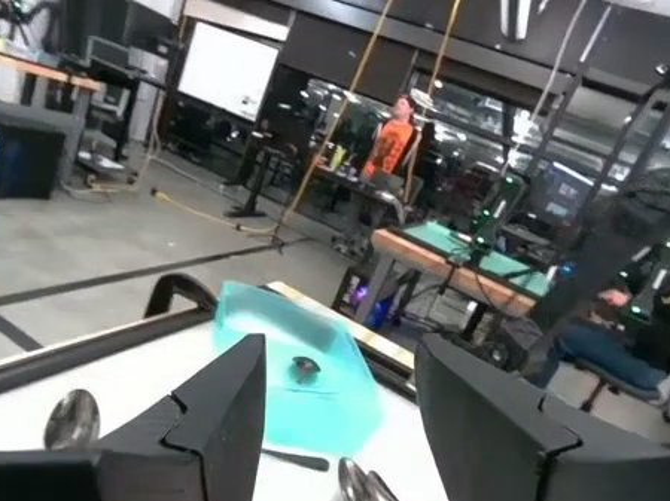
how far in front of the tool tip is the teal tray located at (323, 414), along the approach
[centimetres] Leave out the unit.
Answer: 31.2
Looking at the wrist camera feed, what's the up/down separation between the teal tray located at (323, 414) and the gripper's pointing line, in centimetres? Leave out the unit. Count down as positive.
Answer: +24.5
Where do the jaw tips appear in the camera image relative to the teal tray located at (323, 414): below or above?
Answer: above
